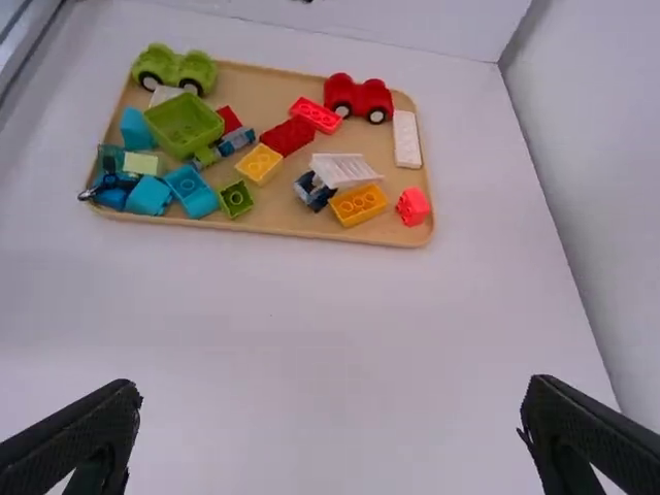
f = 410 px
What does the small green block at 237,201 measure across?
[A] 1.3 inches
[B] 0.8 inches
A
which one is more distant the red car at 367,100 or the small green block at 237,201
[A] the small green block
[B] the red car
B
